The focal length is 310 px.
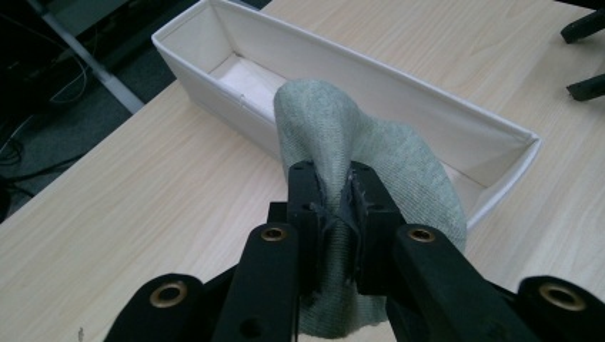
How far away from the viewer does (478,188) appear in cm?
30.3

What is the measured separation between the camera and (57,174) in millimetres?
1318

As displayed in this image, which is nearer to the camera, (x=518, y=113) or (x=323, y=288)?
(x=323, y=288)

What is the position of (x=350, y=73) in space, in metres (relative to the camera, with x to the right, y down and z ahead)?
(0.049, -0.102, 0.322)

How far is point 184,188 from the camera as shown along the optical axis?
1.243ft

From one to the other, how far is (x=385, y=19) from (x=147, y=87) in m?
1.36

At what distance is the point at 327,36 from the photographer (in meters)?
0.47

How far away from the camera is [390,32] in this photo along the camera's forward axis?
45.1 centimetres

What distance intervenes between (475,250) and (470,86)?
205 mm

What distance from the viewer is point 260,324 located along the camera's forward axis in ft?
0.16

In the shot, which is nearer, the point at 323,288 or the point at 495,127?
the point at 323,288

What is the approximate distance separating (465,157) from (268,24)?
0.26 meters

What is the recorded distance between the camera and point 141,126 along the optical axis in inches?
17.61

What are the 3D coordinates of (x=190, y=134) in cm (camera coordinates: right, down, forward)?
(-15.3, -5.0, 42.1)

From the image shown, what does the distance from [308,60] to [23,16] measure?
1.82 m

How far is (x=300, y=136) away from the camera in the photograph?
12.3cm

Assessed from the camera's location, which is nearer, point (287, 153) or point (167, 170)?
point (287, 153)

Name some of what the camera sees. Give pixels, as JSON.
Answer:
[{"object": "cloth", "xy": [357, 143]}]
